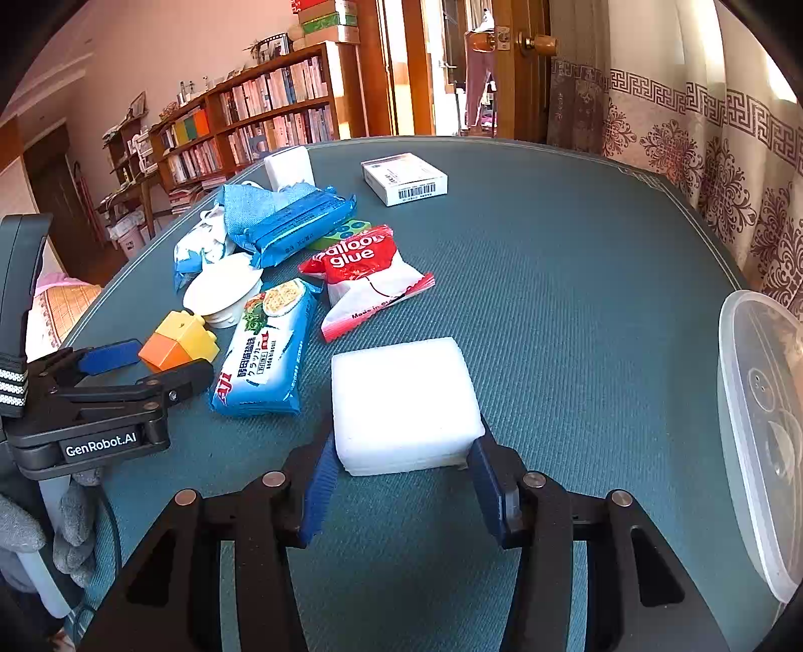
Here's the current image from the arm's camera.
Q1. After a pan to centre the orange-and-yellow block seen at x=179, y=340 that goes twice as far as needed, on which side of centre does the orange-and-yellow block seen at x=179, y=340 end up, right or left?
A: right
B: left
A1. A

Q2. If the orange-and-yellow block seen at x=179, y=340 started tipping sideways toward the glue packet seen at x=366, y=275, which side of the orange-and-yellow block seen at x=179, y=340, right or left as the camera sees it, would need a brace?
A: left
B: right
A2. B

Q3. With scissors working down from the picture's top, which of the white sponge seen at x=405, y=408 or the glue packet seen at x=366, y=275 do they reach first?
A: the white sponge
B: the glue packet
A3. B

